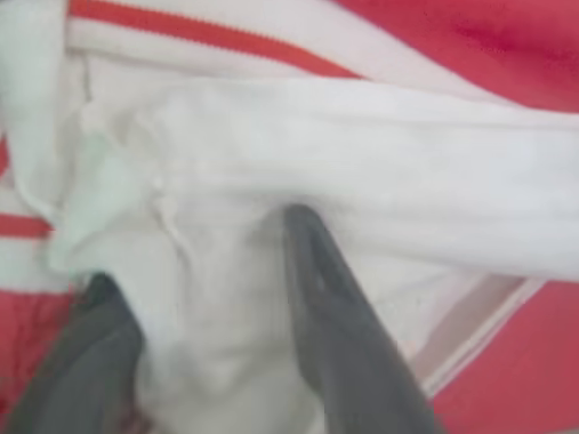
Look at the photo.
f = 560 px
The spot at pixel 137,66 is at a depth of 4.0 in.
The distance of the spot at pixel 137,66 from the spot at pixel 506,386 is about 5.3 in.
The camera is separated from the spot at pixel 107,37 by 3.9 in.
